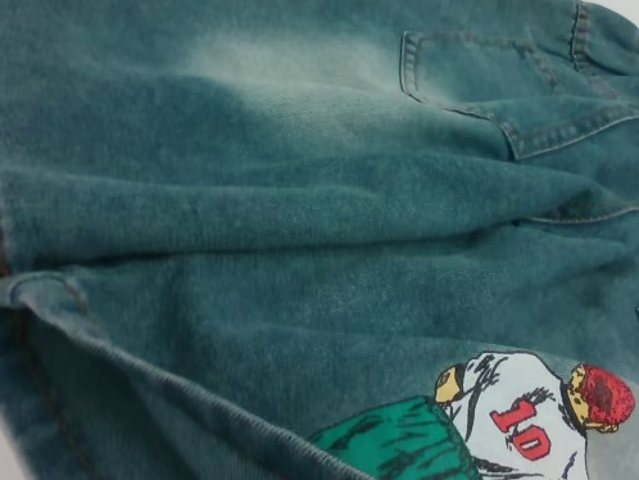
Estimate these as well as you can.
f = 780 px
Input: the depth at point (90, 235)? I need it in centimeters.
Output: 22 cm
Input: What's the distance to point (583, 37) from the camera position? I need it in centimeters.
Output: 51 cm
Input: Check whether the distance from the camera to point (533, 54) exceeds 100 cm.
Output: No
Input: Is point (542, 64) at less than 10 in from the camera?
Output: No
